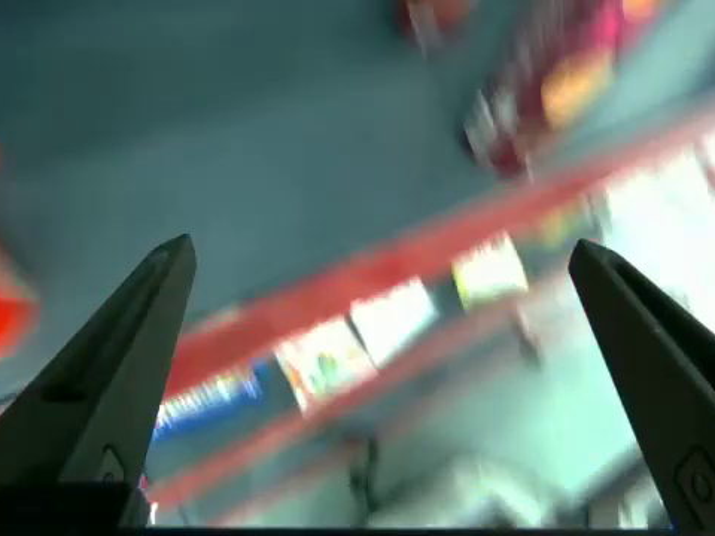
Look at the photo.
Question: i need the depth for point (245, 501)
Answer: About 728 mm.

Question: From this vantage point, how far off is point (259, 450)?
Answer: About 663 mm.

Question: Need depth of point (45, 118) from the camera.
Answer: About 325 mm.

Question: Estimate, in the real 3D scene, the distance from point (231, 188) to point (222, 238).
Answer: About 40 mm.

